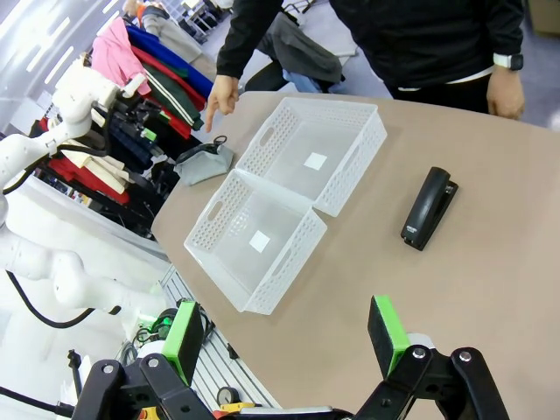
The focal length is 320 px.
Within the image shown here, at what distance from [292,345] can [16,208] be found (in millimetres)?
1772

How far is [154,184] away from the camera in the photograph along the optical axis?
3.489 meters

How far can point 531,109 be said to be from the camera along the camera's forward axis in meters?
1.229

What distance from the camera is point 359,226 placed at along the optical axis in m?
0.528

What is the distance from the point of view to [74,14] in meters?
3.260

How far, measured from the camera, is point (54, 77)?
3.609 m

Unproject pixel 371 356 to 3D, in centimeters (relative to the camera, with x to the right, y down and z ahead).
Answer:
(12.9, 19.8, 40.6)

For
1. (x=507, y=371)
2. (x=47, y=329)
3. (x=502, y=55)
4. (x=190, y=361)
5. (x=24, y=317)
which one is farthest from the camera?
(x=47, y=329)

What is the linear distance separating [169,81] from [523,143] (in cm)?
186.9

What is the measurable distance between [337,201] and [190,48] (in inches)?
110.67

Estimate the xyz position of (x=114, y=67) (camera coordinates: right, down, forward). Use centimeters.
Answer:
(-98.2, -87.5, 156.0)

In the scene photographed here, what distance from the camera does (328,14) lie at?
3217mm

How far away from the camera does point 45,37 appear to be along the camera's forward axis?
3138 millimetres

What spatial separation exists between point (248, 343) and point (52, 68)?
5057 mm

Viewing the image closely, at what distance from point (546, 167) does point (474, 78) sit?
1.056ft

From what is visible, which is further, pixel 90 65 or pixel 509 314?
pixel 90 65

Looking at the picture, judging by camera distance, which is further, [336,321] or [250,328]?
[250,328]

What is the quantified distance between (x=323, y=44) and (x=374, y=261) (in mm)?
3043

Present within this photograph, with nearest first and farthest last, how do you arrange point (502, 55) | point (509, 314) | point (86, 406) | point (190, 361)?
point (86, 406) → point (190, 361) → point (509, 314) → point (502, 55)

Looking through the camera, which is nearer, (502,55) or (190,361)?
(190,361)

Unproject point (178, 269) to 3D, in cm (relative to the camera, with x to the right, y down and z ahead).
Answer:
(-27.3, 14.4, 82.1)

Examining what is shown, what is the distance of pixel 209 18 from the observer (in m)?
4.503

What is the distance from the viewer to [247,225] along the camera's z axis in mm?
714
